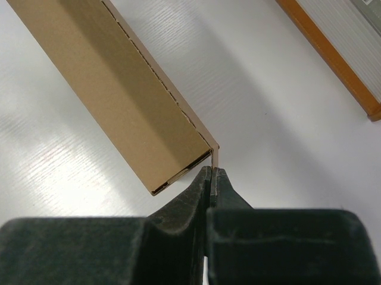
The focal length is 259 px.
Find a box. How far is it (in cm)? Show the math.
Location: (128, 90)
Opposite edges: (83, 104), (150, 54)
Size in pixels = √((150 - 83)² + (104 - 54)²) = 84 px
Actual size ≈ 6.2 cm
Depth = focal length × actual size / size in pixels = 259 × 6.2 / 84 = 19.1 cm
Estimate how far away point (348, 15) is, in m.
0.412
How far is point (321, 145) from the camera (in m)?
0.392
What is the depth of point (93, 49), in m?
0.192
